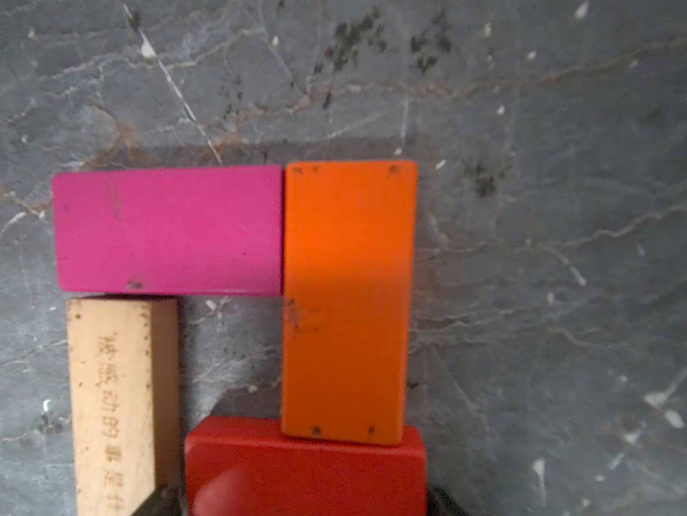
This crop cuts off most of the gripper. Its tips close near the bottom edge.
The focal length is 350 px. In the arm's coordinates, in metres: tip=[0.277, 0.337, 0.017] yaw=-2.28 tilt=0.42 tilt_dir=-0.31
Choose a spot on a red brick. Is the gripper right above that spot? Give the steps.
Red brick: pixel (305, 494)
Where the gripper would land: (306, 504)
Gap right in the image ≈ 0.001 m
Gap up in the image ≈ 0.008 m
Image right, in the arm's axes = (cos(yaw), sin(yaw)) = (cos(-2.28), sin(-2.28)) = (-0.651, -0.759)
Image up, in the arm's axes = (-sin(yaw), cos(yaw)) = (0.759, -0.651)
Move = gap right × image right + gap up × image up = 0.001 × (-0.651, -0.759) + 0.008 × (0.759, -0.651) = (0.005, -0.006) m
Goal = tip + move = (0.277, 0.337) + (0.005, -0.006) = (0.282, 0.331) m
Distance to move = √(0.005² + (-0.006)²) = 0.008 m
Lined up (within 0.02 m)? 0.008 < 0.02, so yes
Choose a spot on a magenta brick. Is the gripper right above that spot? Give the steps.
Magenta brick: pixel (169, 231)
Where the gripper would land: (306, 504)
Gap right in the image ≈ -0.032 m
Gap up in the image ≈ 0.068 m
Image right, in the arm's axes = (cos(yaw), sin(yaw)) = (cos(-2.28), sin(-2.28)) = (-0.651, -0.759)
Image up, in the arm's axes = (-sin(yaw), cos(yaw)) = (0.759, -0.651)
Move = gap right × image right + gap up × image up = -0.032 × (-0.651, -0.759) + 0.068 × (0.759, -0.651) = (0.072, -0.020) m
Goal = tip + move = (0.277, 0.337) + (0.072, -0.020) = (0.349, 0.317) m
Distance to move = √(0.072² + (-0.020)²) = 0.075 m
Lined up (within 0.02 m)? 0.075 ≥ 0.02, so no
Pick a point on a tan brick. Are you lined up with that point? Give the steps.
Tan brick: pixel (117, 413)
Where the gripper would land: (306, 504)
Gap right in the image ≈ -0.049 m
Gap up in the image ≈ 0.024 m
Image right, in the arm's axes = (cos(yaw), sin(yaw)) = (cos(-2.28), sin(-2.28)) = (-0.651, -0.759)
Image up, in the arm's axes = (-sin(yaw), cos(yaw)) = (0.759, -0.651)
Move = gap right × image right + gap up × image up = -0.049 × (-0.651, -0.759) + 0.024 × (0.759, -0.651) = (0.050, 0.022) m
Goal = tip + move = (0.277, 0.337) + (0.050, 0.022) = (0.327, 0.359) m
Distance to move = √(0.050² + 0.022²) = 0.055 m
Lined up (within 0.02 m)? 0.055 ≥ 0.02, so no
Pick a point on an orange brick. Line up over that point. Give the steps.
Orange brick: pixel (348, 299)
Where the gripper would land: (306, 504)
Gap right in the image ≈ 0.011 m
Gap up in the image ≈ 0.053 m
Image right, in the arm's axes = (cos(yaw), sin(yaw)) = (cos(-2.28), sin(-2.28)) = (-0.651, -0.759)
Image up, in the arm's axes = (-sin(yaw), cos(yaw)) = (0.759, -0.651)
Move = gap right × image right + gap up × image up = 0.011 × (-0.651, -0.759) + 0.053 × (0.759, -0.651) = (0.033, -0.043) m
Goal = tip + move = (0.277, 0.337) + (0.033, -0.043) = (0.310, 0.294) m
Distance to move = √(0.033² + (-0.043)²) = 0.054 m
Lined up before moving (within 0.02 m)? 0.054 ≥ 0.02, so no
